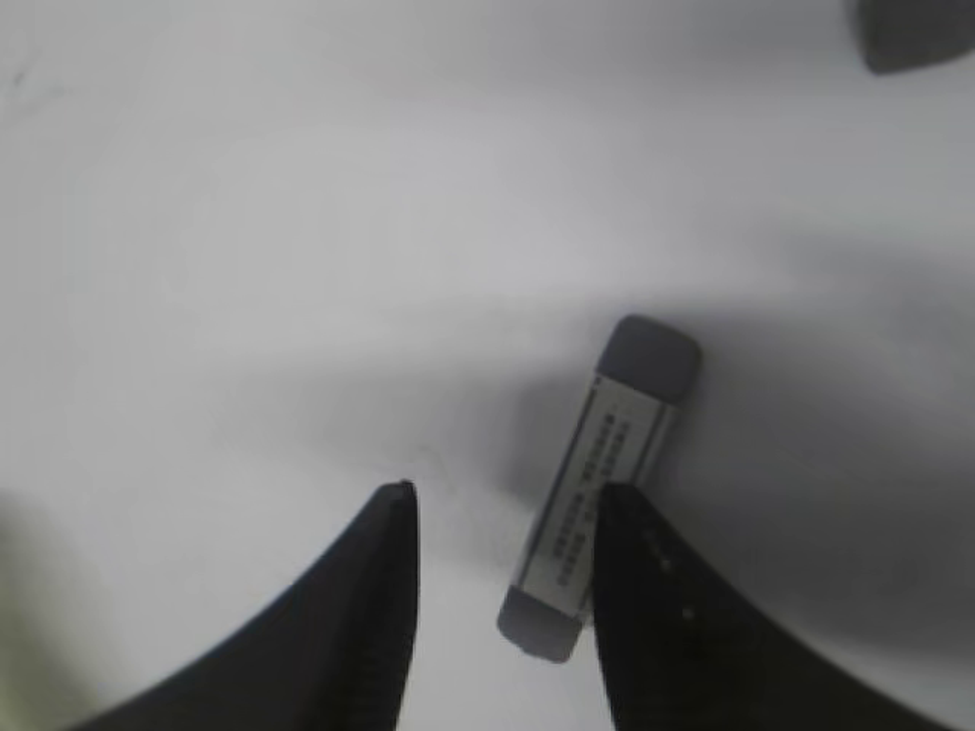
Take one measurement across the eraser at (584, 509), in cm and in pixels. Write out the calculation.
Real size ≈ 6.6 cm
Endpoints: (522, 649), (666, 326)
Apparent size = √((666 - 522)² + (649 - 326)²) = 354 px
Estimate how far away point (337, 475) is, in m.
0.16
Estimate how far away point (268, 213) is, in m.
0.15
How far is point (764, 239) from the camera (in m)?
0.12
